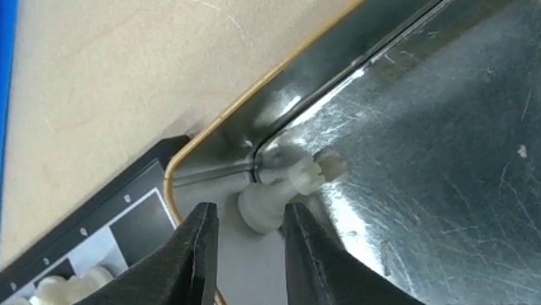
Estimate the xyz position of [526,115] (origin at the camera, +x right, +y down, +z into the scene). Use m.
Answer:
(0.070, -0.010, 0.152)

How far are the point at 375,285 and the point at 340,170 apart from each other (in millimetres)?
94

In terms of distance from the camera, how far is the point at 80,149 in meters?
0.252

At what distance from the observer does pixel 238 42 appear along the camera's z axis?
0.202m

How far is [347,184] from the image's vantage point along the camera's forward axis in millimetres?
182

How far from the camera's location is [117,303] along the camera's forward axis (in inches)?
3.15

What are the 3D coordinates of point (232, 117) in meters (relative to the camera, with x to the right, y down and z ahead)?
(-0.010, -0.010, 0.150)

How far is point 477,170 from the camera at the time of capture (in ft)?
0.527

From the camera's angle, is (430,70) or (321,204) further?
(321,204)

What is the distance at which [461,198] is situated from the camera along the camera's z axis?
6.45 inches

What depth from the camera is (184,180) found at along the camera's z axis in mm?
163

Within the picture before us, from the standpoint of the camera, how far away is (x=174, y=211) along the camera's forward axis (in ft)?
0.517

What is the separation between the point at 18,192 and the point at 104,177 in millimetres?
67

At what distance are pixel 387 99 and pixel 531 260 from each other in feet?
0.204

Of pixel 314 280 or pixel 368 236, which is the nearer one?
pixel 314 280

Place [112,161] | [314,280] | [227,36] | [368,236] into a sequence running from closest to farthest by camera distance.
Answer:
[314,280]
[368,236]
[227,36]
[112,161]

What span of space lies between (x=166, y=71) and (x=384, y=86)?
3.63 inches

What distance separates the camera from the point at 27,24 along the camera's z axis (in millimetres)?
264

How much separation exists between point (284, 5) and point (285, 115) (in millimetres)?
39

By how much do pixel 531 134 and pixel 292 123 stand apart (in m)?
0.074

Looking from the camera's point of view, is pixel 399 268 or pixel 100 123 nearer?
pixel 399 268

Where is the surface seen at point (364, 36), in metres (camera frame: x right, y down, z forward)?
(0.025, -0.031, 0.150)

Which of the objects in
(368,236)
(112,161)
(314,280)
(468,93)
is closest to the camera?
(314,280)
